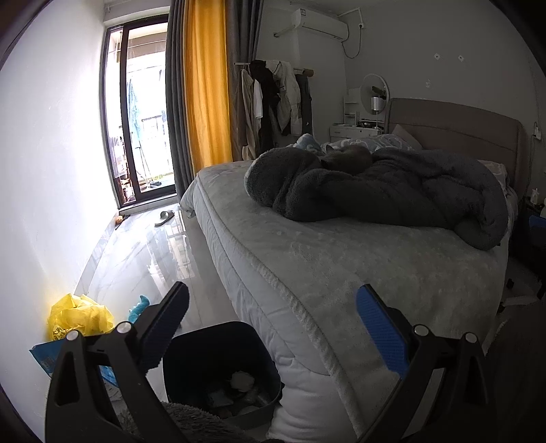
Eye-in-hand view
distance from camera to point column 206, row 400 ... 42.8cm.
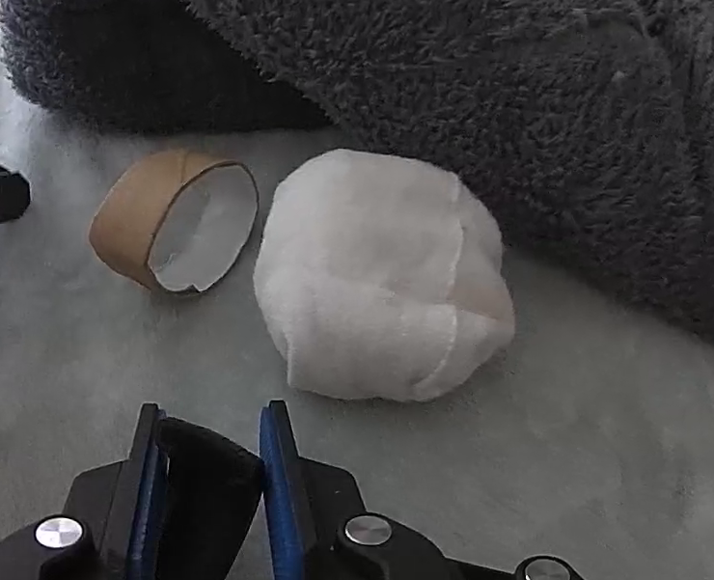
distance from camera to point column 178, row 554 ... 10.0cm.
